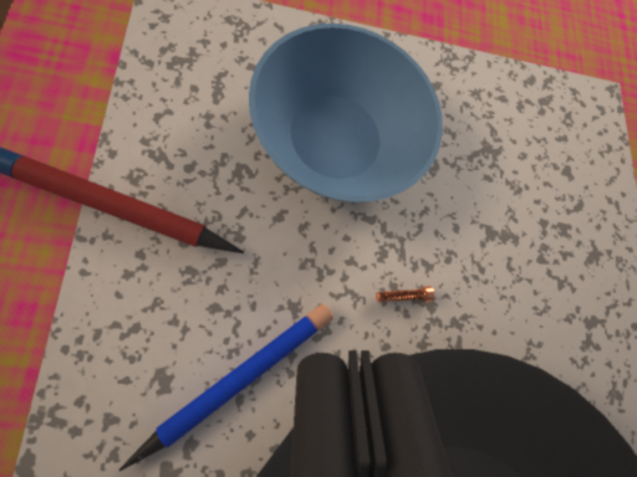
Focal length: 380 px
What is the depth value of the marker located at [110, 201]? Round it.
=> About 19 cm.
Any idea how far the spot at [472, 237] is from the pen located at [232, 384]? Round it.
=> About 17 cm.
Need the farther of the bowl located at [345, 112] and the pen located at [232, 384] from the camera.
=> The bowl.
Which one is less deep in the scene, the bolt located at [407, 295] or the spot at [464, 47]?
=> The bolt located at [407, 295].
